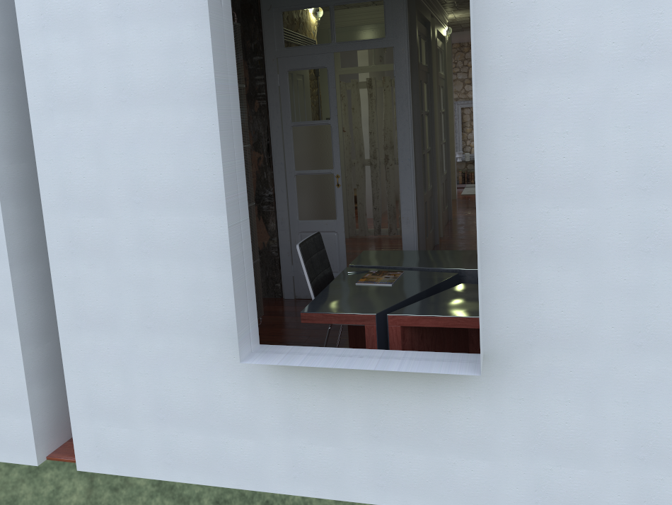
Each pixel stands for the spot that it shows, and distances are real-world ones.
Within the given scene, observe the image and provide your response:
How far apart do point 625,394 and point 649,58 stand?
1219 millimetres

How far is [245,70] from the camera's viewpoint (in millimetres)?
5493

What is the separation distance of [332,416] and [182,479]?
0.85m

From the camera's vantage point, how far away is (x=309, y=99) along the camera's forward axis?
540 centimetres

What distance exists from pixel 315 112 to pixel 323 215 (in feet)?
3.01

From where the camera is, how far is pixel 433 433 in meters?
2.62

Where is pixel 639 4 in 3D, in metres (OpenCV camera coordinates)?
(1.02, -0.84, 2.07)

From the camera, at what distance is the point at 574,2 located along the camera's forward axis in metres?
2.12

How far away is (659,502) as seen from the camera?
244 cm

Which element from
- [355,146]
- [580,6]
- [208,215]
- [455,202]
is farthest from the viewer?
[455,202]

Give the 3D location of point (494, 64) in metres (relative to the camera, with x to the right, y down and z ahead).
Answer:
(0.57, -0.68, 2.24)

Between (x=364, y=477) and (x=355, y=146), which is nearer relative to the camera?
(x=364, y=477)

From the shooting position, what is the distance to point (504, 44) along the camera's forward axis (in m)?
2.21

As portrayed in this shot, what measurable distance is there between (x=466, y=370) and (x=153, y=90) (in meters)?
1.71

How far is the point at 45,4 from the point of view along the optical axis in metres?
2.67

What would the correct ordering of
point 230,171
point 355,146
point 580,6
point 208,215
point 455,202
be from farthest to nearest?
point 455,202 → point 355,146 → point 208,215 → point 230,171 → point 580,6

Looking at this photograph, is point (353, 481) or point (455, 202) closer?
point (353, 481)

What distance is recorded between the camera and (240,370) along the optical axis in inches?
110

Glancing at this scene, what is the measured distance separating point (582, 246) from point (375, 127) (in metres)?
6.07

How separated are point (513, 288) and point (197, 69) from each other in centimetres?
154

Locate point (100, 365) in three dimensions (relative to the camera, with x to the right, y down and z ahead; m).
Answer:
(-1.12, 0.53, 3.01)

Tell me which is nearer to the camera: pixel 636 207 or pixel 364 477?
pixel 636 207

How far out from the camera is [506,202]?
92.0 inches
